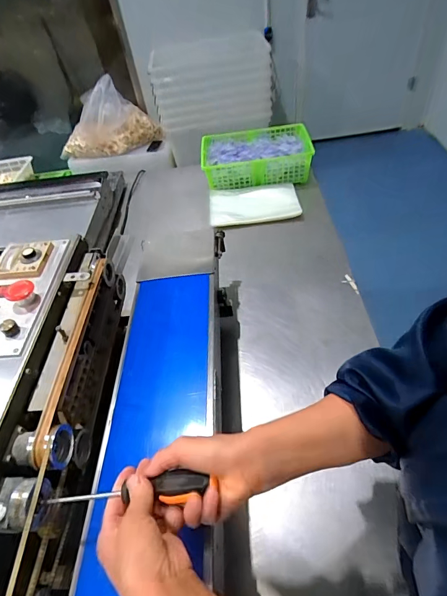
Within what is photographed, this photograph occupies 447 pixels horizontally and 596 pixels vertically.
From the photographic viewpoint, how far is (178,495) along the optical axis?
0.338m

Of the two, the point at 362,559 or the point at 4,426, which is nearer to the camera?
the point at 4,426

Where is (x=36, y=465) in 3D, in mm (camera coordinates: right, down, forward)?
(-210, 188, 394)

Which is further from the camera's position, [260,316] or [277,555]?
[260,316]

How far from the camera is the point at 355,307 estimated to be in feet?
2.478

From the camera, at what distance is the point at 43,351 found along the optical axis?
47.2cm

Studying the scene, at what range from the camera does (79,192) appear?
988 millimetres

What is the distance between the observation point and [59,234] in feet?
3.403

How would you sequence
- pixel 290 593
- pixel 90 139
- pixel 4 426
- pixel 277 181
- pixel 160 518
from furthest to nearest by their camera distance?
pixel 90 139 → pixel 277 181 → pixel 290 593 → pixel 4 426 → pixel 160 518

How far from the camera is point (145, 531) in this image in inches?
11.60

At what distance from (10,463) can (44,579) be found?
0.142 meters

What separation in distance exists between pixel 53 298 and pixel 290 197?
2.472ft

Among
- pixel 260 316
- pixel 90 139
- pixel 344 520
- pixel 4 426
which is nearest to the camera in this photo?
pixel 4 426

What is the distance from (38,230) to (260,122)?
193.8 centimetres

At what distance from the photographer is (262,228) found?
3.287ft

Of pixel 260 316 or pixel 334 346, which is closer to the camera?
pixel 334 346

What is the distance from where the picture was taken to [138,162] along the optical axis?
2.326 metres

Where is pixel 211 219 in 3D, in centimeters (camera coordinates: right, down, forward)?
(-3.6, -23.1, 103.6)

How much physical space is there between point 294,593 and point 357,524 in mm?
126

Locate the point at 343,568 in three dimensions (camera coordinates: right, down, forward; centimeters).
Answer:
(16.2, 36.4, 47.2)

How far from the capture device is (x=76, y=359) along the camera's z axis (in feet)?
1.571

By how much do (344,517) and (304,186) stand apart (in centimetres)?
88.1

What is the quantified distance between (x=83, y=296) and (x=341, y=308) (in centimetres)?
52.0
